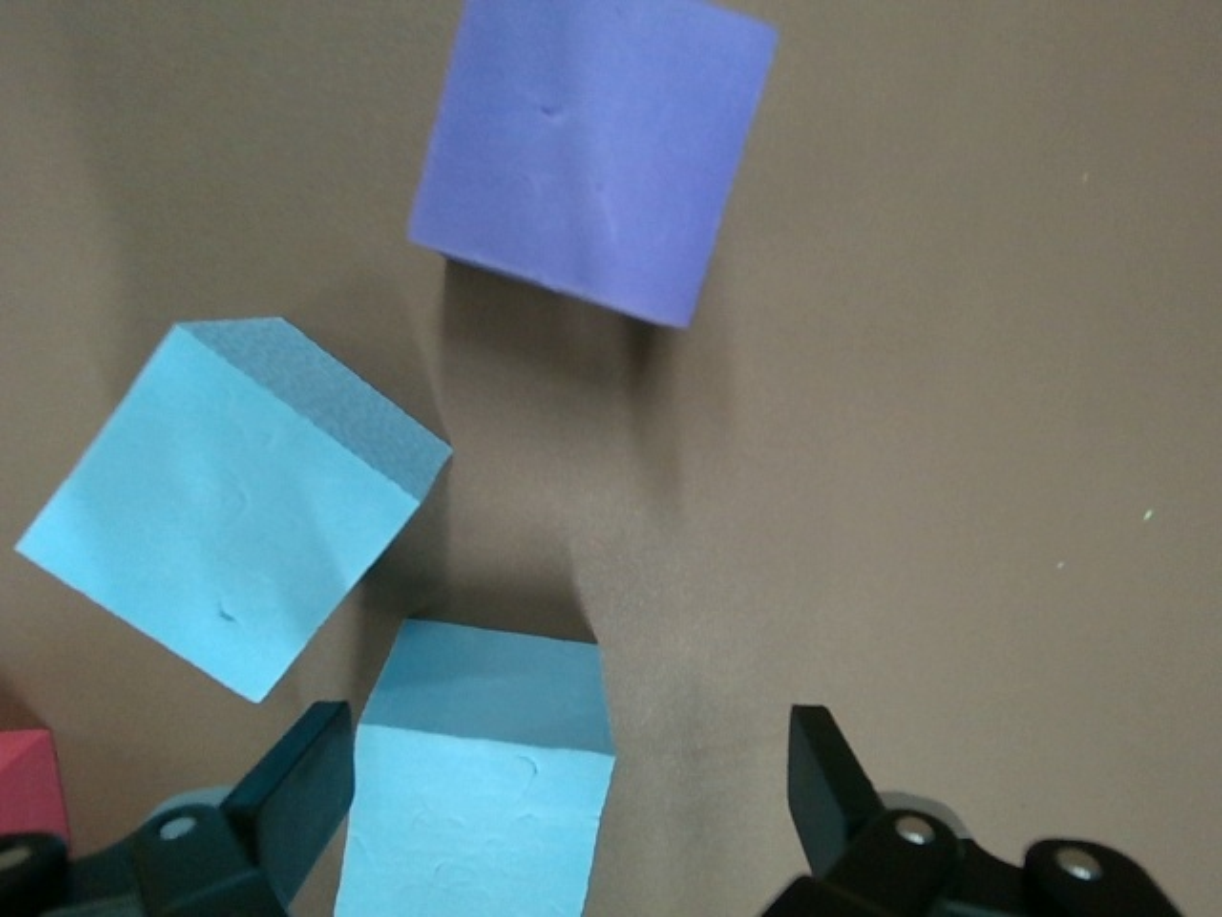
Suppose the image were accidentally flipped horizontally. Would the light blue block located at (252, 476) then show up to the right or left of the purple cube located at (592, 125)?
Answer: Right.
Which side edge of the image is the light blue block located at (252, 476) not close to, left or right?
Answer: Right.
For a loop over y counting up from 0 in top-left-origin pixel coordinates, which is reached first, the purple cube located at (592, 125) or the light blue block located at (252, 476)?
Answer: The purple cube.
